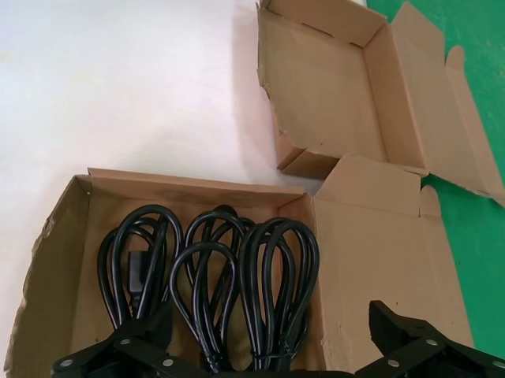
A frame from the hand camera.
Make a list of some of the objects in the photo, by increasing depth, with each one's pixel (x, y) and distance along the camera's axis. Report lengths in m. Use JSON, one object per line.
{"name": "coiled black cable", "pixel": [222, 256], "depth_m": 0.279}
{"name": "open cardboard box", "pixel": [380, 235], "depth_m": 0.315}
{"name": "open cardboard box", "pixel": [338, 79], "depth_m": 0.431}

